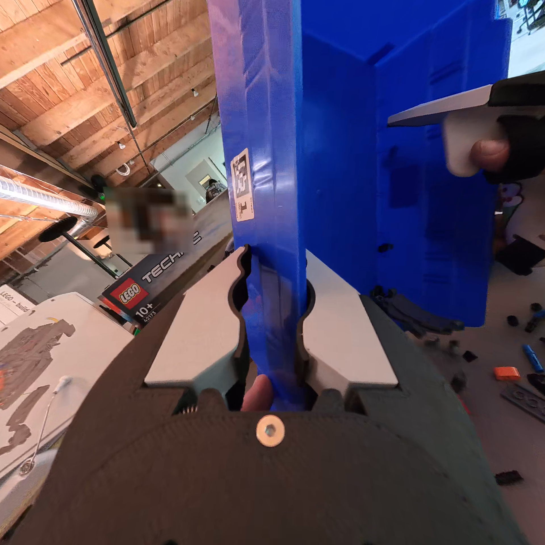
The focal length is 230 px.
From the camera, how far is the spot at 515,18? From where the picture was taken, the spot at 515,18 is about 340.9 centimetres away.
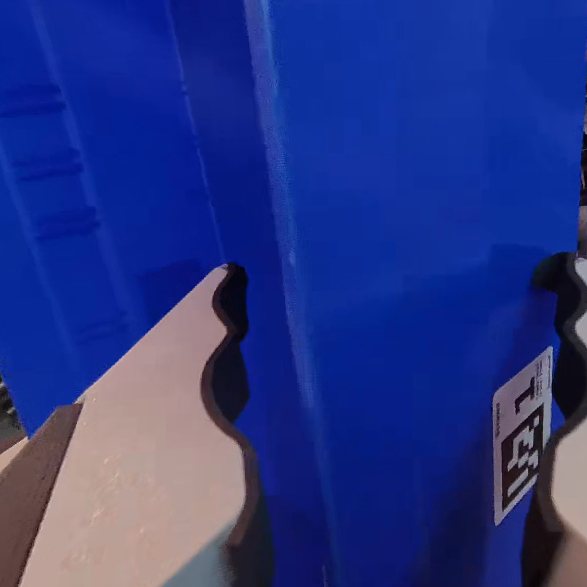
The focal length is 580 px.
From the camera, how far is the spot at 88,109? From where the picture was taken, the spot at 88,109 is about 25.5 centimetres away.
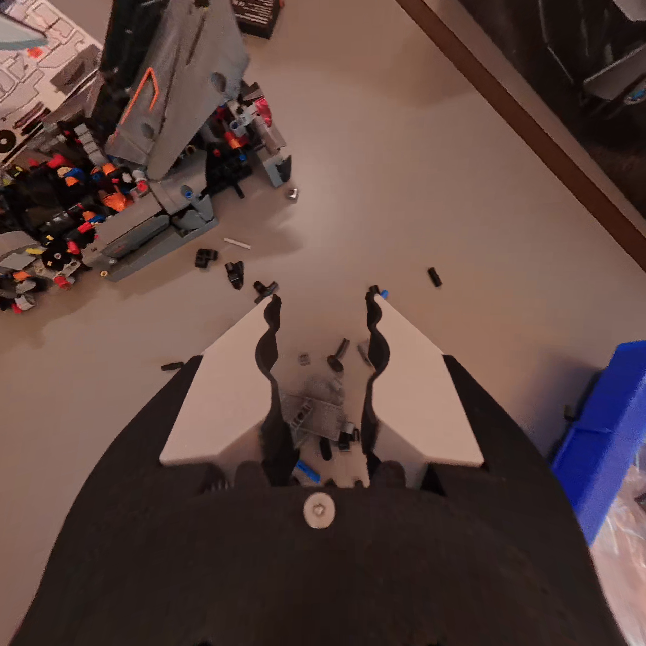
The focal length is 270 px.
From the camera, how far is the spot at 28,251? From where the picture was taken, the spot at 28,251 is about 19.1 centimetres away.
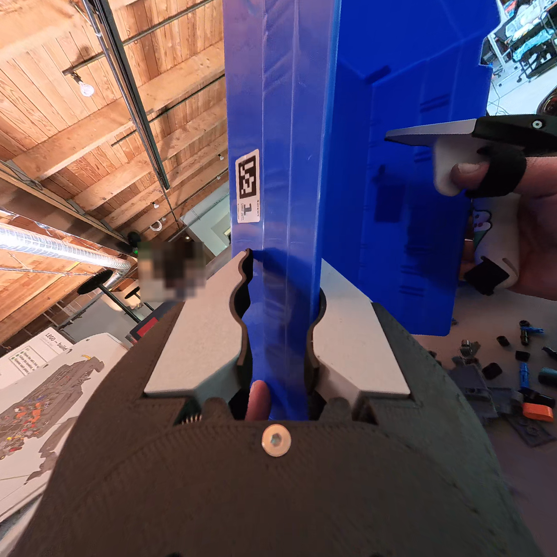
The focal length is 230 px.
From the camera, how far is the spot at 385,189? From where the picture was taken, the spot at 385,189 is about 24.7 centimetres away.
